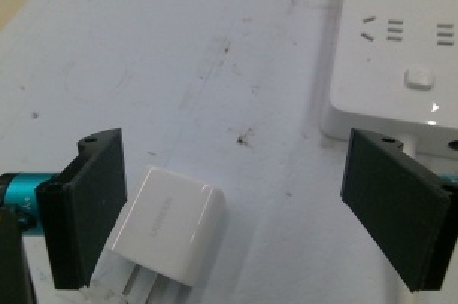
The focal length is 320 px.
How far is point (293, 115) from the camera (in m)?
0.203
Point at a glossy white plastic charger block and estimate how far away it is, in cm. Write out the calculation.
Position in the image: (160, 237)
Edges: (149, 267), (186, 178)
Span in pixels = √((186 − 149)² + (267 − 178)²) = 96 px
Real span ≈ 4.6 cm
Distance = focal length × real span / span in pixels = 320 × 4.6 / 96 = 15.3 cm
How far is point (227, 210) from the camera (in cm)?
18.2
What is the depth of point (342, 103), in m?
0.167
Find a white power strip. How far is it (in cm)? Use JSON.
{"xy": [424, 84], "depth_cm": 16.3}
